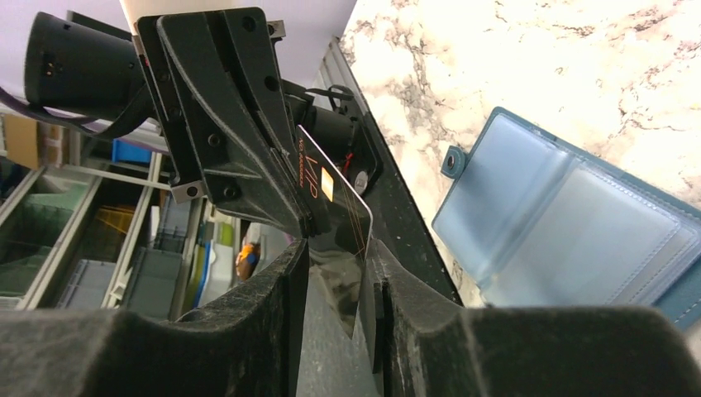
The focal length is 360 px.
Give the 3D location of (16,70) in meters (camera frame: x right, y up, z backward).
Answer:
(-0.542, 0.210, -0.572)

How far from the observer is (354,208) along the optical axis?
121 mm

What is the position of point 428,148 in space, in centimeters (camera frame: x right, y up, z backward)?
(6.8, 4.7, -32.3)

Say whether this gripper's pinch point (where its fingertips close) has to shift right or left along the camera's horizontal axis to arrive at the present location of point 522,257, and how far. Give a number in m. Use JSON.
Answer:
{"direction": "right", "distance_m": 0.103}

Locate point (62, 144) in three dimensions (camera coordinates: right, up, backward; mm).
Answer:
(-1653, 322, -2013)

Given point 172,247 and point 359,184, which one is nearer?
point 359,184

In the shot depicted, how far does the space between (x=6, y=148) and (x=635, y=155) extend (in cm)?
273.7

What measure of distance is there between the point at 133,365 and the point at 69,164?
2736 mm

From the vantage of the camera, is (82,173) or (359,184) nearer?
(359,184)

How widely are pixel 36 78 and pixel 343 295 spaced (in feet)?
0.72

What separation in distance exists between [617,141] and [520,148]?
5.0 centimetres

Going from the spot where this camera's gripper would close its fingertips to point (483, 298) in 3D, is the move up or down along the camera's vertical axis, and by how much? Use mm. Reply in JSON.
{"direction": "down", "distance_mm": 43}

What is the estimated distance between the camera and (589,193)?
17.3cm

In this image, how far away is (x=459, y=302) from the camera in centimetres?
25.5

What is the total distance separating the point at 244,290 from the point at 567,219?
0.16m

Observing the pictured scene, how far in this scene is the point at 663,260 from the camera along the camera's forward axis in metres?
0.14

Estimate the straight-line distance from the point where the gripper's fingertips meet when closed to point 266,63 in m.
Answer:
0.10

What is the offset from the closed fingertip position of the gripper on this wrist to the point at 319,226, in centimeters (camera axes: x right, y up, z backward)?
(-0.7, 0.8, -0.2)

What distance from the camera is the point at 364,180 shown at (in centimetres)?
41.2

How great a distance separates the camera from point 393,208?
357 mm

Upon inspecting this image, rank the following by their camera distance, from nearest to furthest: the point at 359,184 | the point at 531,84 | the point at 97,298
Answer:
the point at 531,84, the point at 359,184, the point at 97,298

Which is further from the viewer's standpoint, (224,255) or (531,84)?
(224,255)

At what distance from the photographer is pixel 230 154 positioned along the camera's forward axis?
7.62 inches

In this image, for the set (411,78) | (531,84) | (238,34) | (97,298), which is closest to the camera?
(238,34)

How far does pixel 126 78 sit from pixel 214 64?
9.7 centimetres

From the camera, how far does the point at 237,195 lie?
0.20 m

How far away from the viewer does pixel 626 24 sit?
7.29 inches
